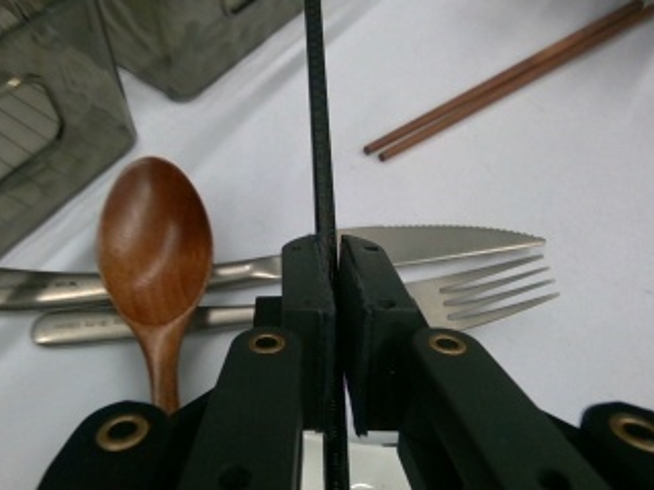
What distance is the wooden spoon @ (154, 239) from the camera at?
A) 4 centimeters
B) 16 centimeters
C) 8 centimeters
B
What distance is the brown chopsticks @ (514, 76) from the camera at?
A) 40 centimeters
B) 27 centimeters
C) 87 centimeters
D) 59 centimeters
B
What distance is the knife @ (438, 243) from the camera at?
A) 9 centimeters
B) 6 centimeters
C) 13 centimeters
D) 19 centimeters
D
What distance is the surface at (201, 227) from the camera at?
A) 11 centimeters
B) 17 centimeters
B
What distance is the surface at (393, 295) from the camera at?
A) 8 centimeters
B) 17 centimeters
A
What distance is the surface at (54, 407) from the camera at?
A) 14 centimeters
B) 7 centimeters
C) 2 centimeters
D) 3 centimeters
A
